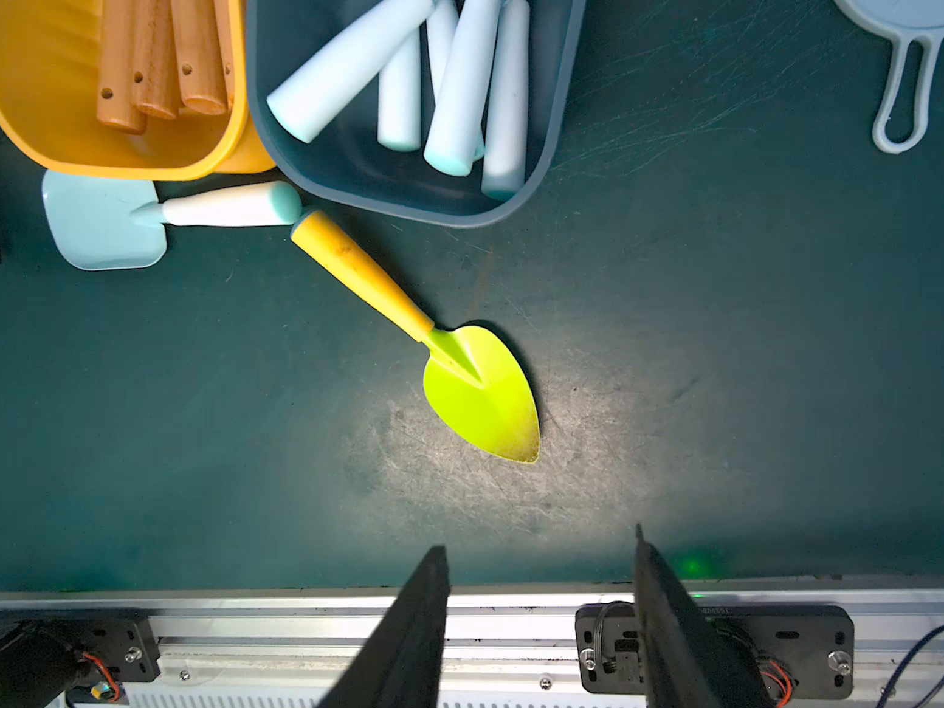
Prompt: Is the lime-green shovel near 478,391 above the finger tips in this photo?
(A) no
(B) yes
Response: (B) yes

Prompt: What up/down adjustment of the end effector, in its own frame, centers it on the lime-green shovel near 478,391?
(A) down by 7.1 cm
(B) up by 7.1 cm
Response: (A) down by 7.1 cm

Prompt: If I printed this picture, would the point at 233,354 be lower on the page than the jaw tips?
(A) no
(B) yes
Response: (A) no

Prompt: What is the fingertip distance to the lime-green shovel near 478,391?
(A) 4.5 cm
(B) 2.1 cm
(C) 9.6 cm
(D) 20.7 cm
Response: (D) 20.7 cm

